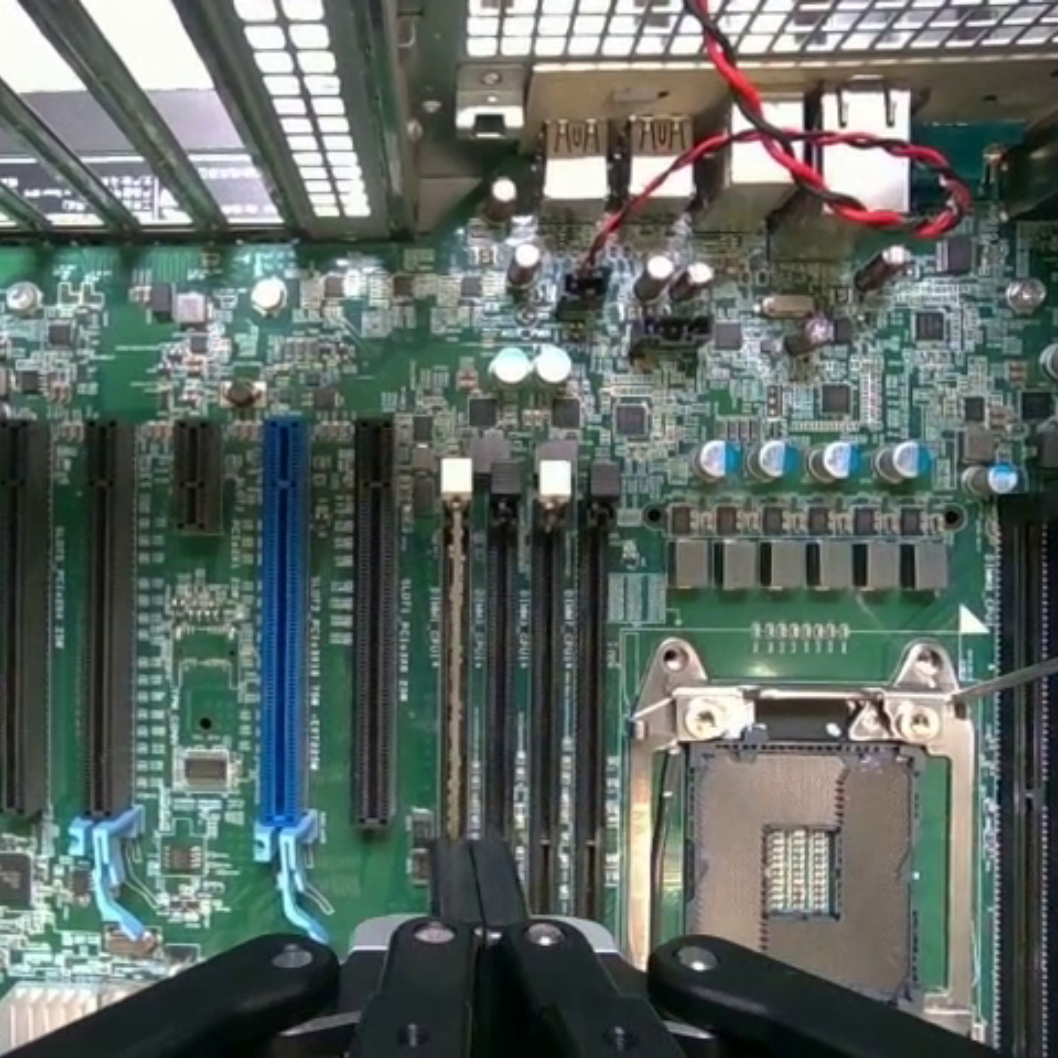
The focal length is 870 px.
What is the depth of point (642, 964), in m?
0.194
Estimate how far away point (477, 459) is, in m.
0.197
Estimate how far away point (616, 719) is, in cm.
19.7
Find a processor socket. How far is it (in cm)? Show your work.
Pixel: (792, 840)
Opposite edges: (689, 869), (909, 873)
Span in the image = sqrt((909 - 689)**2 + (873 - 869)**2) = 220 px
Physical span ~ 4.9 cm
Distance = focal length * physical span / span in the image = 870 * 4.9 / 220 = 19.4 cm
